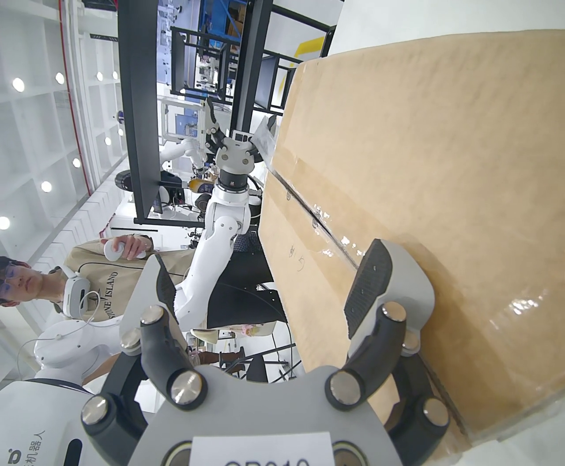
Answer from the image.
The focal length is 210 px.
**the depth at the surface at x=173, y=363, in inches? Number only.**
2.5

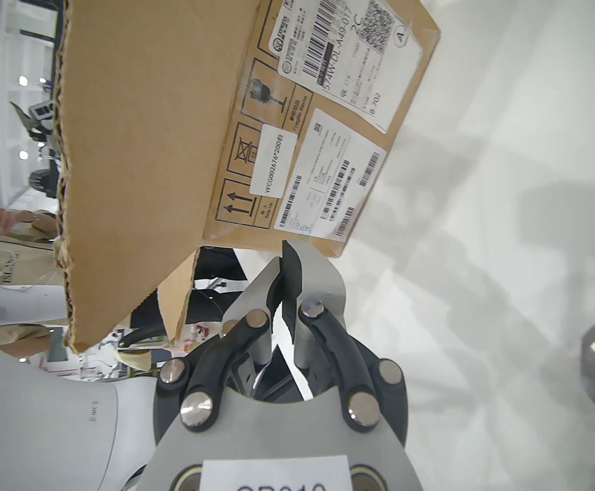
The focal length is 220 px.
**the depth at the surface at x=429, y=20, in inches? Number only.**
6.6

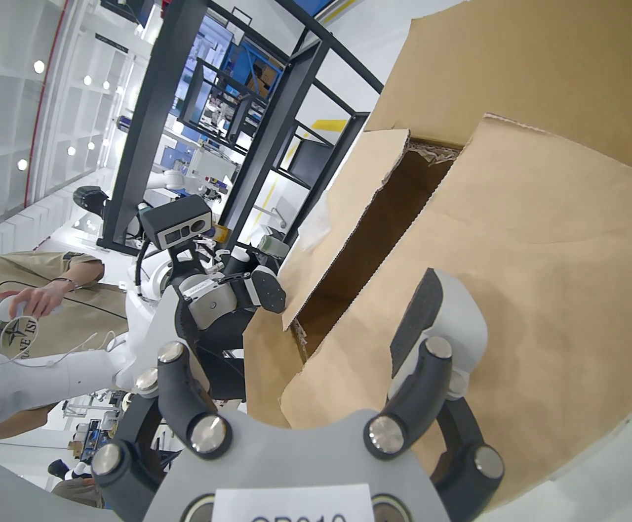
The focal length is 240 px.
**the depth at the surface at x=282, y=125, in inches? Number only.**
26.2

